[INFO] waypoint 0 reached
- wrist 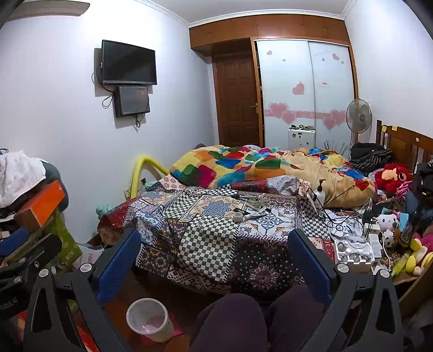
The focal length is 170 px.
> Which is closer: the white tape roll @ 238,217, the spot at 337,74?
white tape roll @ 238,217
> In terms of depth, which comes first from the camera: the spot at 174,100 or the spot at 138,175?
spot at 138,175
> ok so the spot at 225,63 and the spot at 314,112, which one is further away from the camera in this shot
spot at 225,63
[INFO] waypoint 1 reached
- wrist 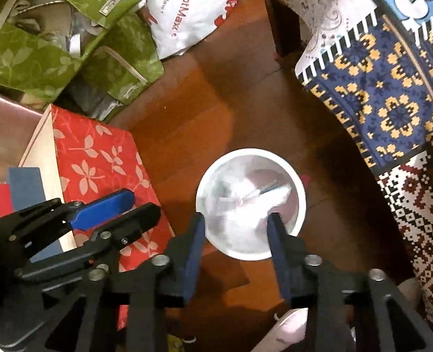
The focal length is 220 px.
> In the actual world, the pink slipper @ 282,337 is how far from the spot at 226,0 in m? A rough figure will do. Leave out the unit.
1.0
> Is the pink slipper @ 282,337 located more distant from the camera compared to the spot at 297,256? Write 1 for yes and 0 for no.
1
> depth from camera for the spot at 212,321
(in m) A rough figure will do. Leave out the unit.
0.6
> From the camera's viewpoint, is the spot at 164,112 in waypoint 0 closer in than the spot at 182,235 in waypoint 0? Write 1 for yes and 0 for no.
0
